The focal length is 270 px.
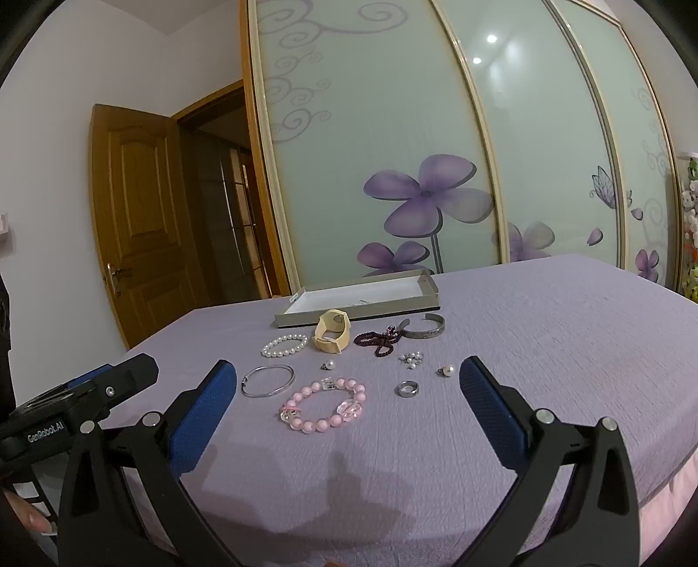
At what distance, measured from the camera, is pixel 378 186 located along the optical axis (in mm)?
917

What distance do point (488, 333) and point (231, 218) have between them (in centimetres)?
270.6

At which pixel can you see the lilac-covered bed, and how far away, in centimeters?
[545,349], 24.8 centimeters

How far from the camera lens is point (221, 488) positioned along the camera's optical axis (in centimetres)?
15.5

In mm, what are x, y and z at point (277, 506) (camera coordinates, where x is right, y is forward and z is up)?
(-51, 140, -162)

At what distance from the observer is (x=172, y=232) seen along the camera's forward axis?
5.030ft

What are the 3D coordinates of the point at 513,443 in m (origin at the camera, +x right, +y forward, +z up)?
(0.050, 0.060, -0.049)

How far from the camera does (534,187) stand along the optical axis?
2.775ft

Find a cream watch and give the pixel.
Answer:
[333,336]

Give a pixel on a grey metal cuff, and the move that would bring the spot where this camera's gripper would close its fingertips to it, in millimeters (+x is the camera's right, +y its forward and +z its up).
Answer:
[422,330], offset (107, 247, -32)

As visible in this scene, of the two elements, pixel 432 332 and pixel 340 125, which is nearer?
pixel 432 332

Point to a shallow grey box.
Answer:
(358, 301)

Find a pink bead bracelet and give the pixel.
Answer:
(323, 406)

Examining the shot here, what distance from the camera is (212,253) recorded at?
2.01 m

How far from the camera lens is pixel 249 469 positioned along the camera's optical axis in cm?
17.8

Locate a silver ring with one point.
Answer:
(408, 388)

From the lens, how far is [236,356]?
1.311ft

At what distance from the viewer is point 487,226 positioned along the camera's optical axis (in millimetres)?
901

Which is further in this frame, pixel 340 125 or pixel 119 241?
pixel 119 241

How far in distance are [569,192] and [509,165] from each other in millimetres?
343

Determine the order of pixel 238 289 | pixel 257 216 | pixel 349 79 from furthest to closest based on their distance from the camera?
pixel 257 216, pixel 238 289, pixel 349 79

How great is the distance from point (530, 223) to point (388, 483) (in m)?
1.10

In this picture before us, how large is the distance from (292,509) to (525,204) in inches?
45.41
